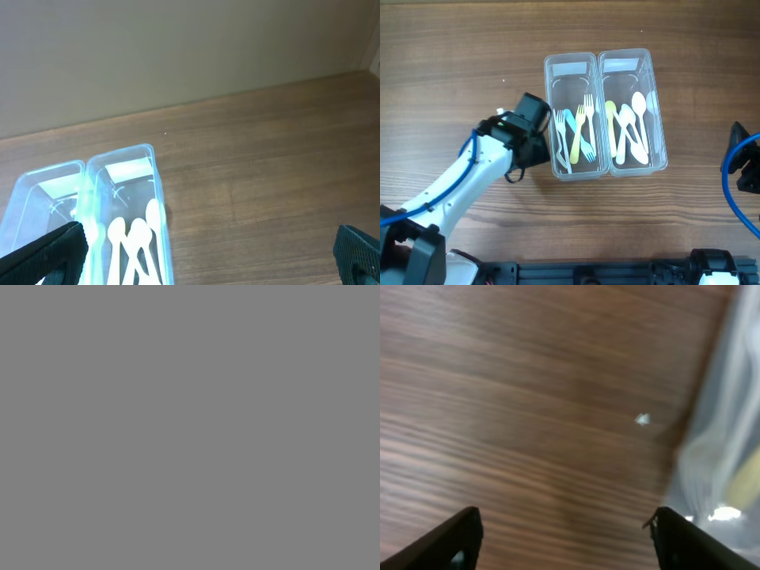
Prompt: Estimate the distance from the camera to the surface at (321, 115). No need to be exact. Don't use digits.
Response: twenty-four inches

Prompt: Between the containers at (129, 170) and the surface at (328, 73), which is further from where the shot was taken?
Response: the surface at (328, 73)

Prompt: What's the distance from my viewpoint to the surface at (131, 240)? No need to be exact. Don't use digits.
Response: nineteen inches

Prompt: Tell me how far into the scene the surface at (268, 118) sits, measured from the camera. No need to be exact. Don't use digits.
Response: twenty-five inches

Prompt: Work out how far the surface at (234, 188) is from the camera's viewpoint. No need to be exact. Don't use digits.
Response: twenty-one inches

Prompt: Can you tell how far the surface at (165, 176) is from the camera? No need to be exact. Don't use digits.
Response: twenty-three inches

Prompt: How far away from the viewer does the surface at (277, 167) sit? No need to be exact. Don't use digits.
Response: twenty-one inches

